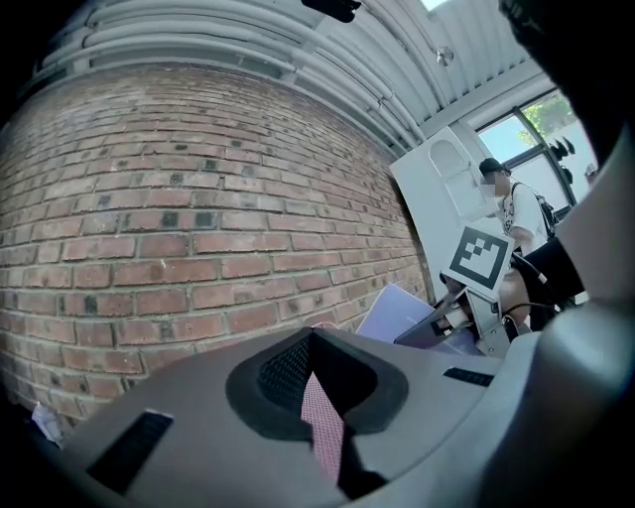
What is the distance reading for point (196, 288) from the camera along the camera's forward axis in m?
0.254

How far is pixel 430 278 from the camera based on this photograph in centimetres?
104.7

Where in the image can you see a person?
(511, 213)

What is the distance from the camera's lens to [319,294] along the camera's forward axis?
419mm

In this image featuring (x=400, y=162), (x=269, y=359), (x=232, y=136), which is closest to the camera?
(x=269, y=359)

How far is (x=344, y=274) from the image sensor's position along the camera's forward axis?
0.496 meters

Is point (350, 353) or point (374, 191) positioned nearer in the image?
point (350, 353)

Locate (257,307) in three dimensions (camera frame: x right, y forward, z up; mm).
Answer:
(-133, 315, -120)

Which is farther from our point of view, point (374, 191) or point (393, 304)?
point (374, 191)

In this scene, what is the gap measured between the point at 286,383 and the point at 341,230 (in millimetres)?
520

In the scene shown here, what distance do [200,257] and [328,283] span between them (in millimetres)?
343

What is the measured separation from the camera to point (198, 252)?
274mm

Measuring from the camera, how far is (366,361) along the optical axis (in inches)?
2.42

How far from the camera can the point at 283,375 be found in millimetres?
68

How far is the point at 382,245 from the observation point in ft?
2.291

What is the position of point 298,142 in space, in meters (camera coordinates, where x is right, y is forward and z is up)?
(-0.081, 0.565, 0.493)

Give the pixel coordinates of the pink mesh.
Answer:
[323,422]

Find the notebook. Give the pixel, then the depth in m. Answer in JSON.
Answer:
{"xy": [396, 309], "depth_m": 0.200}

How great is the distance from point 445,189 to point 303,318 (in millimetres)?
1114

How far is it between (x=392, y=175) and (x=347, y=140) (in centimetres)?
59.3
